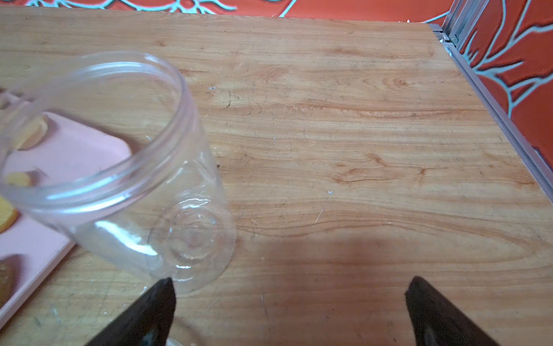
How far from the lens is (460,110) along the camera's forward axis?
251mm

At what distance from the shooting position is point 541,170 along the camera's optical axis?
237 mm

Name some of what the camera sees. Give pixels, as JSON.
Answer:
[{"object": "clear plastic jar", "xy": [104, 168]}]

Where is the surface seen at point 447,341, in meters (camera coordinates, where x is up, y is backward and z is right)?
(-0.048, -0.074, 0.053)

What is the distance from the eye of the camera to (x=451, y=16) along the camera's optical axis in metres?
0.381

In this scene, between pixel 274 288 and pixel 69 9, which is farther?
pixel 69 9

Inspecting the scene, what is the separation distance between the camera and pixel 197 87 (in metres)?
0.275

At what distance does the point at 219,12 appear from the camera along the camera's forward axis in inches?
15.97

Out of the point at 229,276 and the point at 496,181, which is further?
the point at 496,181

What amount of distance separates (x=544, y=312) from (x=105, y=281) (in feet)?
0.922

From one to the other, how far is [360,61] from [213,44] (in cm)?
20.2

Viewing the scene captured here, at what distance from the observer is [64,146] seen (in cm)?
22.2

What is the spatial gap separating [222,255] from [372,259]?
10.5cm

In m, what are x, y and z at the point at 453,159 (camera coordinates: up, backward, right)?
(0.012, -0.215, 0.168)

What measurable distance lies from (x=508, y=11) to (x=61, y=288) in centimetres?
56.0

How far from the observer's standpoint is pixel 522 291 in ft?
0.510

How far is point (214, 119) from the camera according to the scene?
247mm

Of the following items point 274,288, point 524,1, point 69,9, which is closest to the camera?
point 274,288
